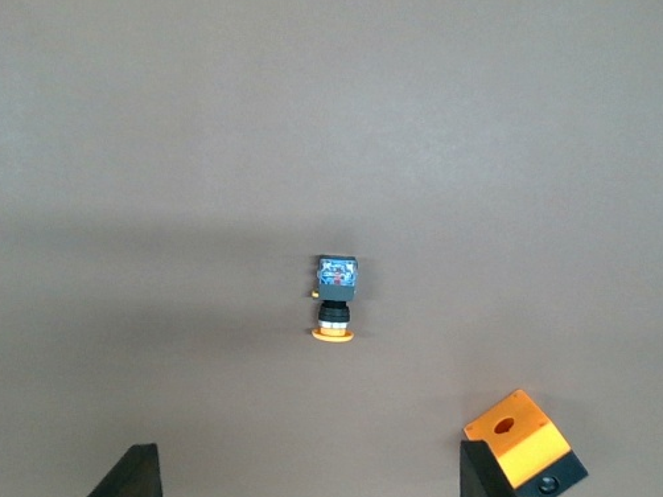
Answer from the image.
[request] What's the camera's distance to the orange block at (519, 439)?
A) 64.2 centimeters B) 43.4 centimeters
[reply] B
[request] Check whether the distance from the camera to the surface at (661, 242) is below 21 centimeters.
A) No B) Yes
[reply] A
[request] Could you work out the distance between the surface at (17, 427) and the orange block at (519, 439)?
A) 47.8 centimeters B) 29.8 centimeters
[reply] A
